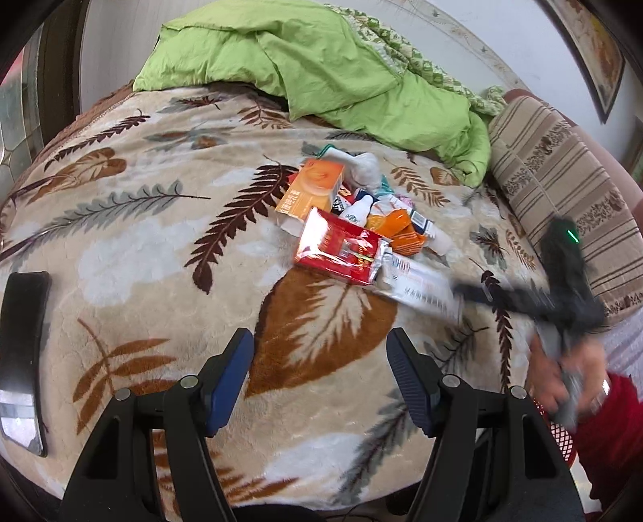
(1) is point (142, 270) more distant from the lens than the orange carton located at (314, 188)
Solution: No
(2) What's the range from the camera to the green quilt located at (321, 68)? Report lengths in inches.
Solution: About 16.1 inches
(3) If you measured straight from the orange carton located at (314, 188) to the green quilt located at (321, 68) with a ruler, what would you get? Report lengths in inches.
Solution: About 14.9 inches
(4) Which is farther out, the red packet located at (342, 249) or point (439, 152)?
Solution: Point (439, 152)
